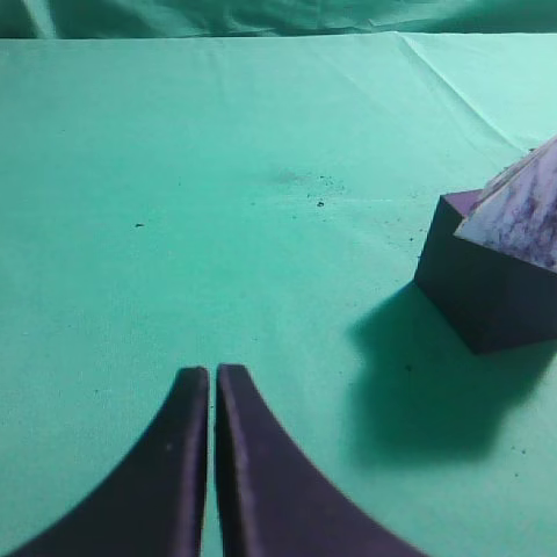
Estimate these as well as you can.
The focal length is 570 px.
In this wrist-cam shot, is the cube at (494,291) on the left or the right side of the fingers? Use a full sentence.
To center on the cube at (494,291), the arm must translate right.

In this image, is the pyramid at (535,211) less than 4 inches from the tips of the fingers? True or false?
false

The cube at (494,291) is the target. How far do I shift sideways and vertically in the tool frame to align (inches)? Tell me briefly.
Go 5.3 inches to the right and 1.6 inches down.

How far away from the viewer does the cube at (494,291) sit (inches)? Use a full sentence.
The camera sees the cube at (494,291) at a depth of 10.8 inches.

